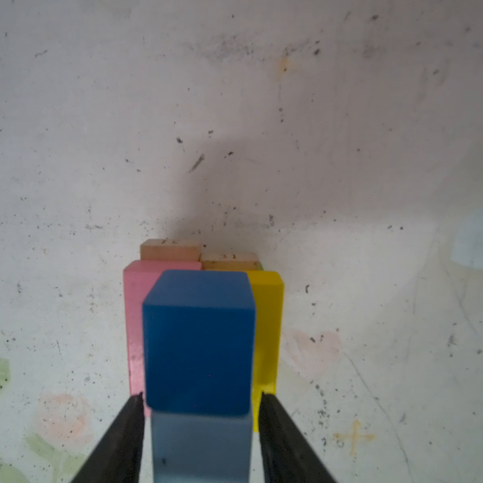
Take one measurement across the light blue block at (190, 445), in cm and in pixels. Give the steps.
Physical size: about 2.8 cm
Edge pixels: (151, 445), (251, 445)
Apparent size = 251 - 151 = 100 px
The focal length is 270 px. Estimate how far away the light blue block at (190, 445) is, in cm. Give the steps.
Depth = focal length * physical size / apparent size = 270 * 2.8 / 100 = 7.6 cm
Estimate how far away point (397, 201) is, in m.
0.14
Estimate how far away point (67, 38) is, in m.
0.14
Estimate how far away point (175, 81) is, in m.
0.14
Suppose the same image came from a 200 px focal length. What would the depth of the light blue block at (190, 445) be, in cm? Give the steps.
Depth = focal length * physical size / apparent size = 200 * 2.8 / 100 = 5.6 cm
